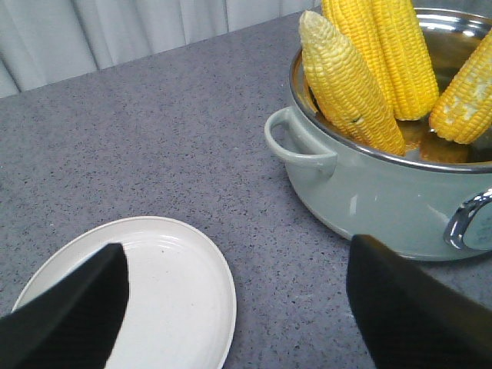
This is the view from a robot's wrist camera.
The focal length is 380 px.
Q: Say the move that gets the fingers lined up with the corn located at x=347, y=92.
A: I'd say 86 millimeters to the right and 19 millimeters up.
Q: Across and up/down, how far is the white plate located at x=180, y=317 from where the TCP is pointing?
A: Go 48 millimeters to the left and 176 millimeters down.
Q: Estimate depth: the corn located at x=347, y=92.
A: About 286 millimeters.
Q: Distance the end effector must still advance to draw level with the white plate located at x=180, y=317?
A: Looks like 168 millimeters.
